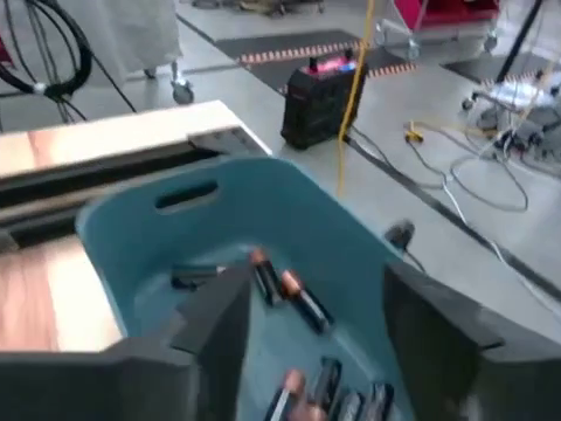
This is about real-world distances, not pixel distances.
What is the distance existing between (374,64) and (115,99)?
2091 mm

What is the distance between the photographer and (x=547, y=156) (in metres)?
2.299

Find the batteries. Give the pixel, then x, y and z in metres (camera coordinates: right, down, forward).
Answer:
(306, 305), at (0.018, 0.065, 0.258)

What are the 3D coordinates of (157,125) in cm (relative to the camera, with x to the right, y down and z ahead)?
(-14.1, -9.7, 43.1)

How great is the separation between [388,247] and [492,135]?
2.576 metres

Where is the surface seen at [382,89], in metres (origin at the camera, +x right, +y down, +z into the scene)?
(0.754, -0.893, 2.800)

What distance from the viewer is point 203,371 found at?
0.063m

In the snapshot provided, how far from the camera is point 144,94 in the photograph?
2.253 m

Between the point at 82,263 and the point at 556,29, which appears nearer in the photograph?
the point at 82,263

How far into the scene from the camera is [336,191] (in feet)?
5.877

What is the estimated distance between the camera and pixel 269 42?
10.589ft

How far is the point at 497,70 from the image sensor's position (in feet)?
11.034

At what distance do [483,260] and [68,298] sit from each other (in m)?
1.627

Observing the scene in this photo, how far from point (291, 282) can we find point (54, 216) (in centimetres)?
18.8

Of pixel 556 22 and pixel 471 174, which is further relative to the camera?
pixel 556 22

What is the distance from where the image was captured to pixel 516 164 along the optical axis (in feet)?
7.127

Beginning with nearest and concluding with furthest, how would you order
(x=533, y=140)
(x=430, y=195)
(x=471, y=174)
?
(x=430, y=195)
(x=471, y=174)
(x=533, y=140)

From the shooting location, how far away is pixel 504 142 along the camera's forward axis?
7.599 ft
